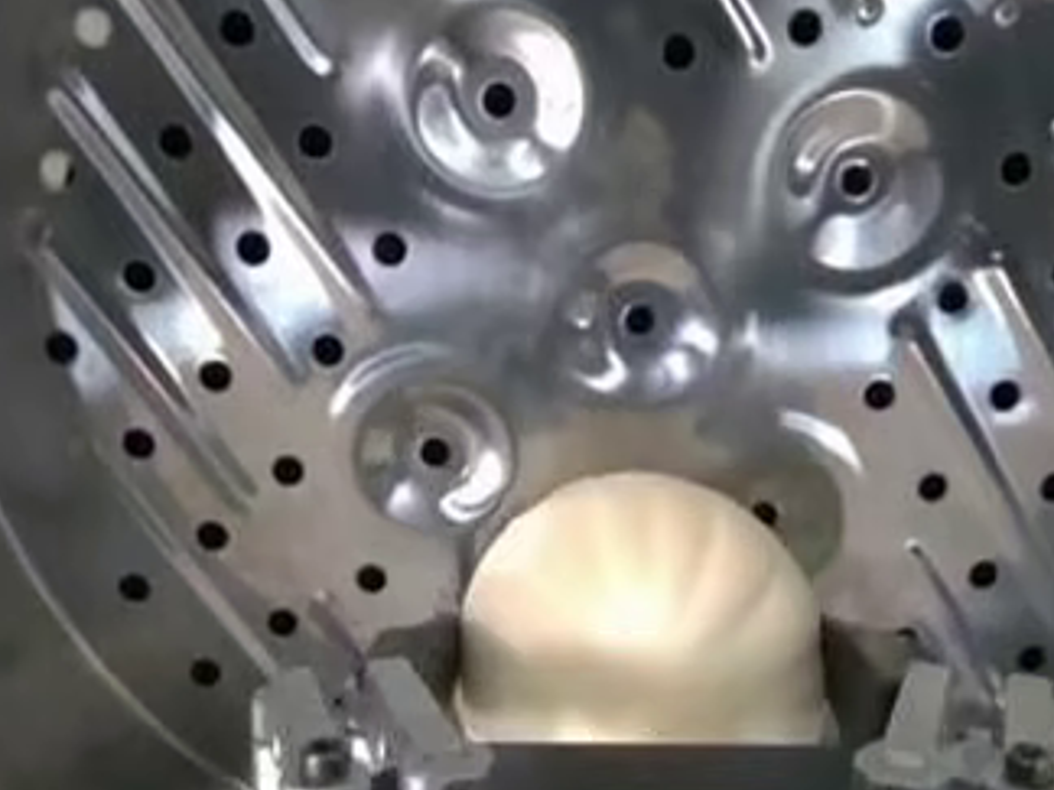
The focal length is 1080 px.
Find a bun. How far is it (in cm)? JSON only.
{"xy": [639, 612], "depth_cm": 22.7}
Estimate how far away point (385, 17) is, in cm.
20.4
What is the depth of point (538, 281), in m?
0.218
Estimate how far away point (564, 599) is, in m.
0.230
